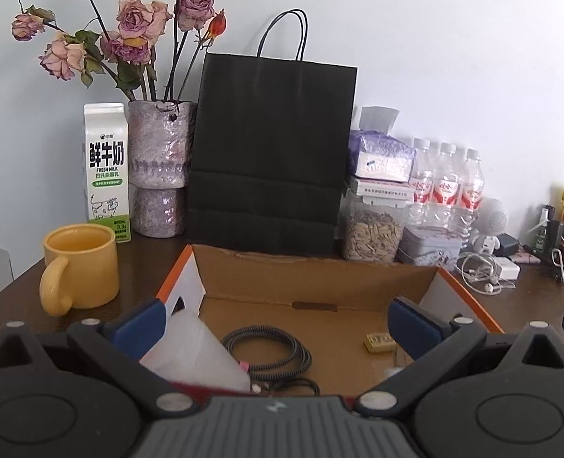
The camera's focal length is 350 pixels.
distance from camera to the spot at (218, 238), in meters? I'd estimate 0.595 meters.
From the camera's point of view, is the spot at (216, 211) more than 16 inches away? Yes.
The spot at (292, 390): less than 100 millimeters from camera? No.
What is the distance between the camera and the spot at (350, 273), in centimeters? It's roughly 42.8 centimeters from the lens.
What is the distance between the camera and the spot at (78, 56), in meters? It's about 0.406 meters away.
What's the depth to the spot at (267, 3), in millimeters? Close to 559 millimeters.
